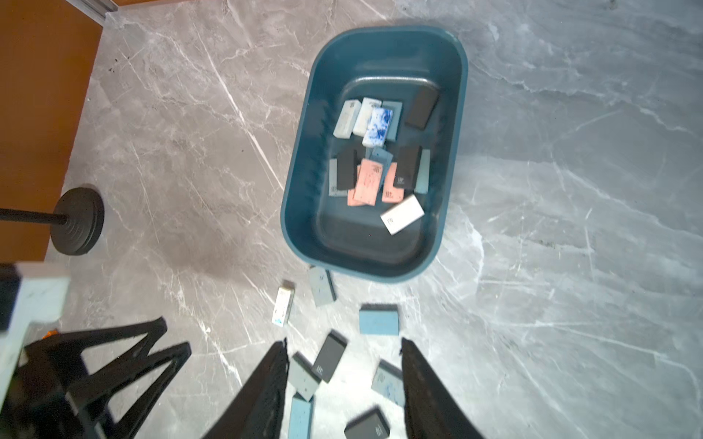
Query: Which of the black eraser seen at (426, 98) or the blue eraser seen at (379, 322) is nearest the gripper's fingertips?
Result: blue eraser
Query: How far ahead of the fingertips is the pink eraser seen at (372, 169), measured along the gripper's pointing direction, in centimetres? Round it.
Result: 20
Query: How far to the side of the end effector does the pink eraser seen at (372, 169) lie, in centimetres? Round it.
Result: 3 to the right
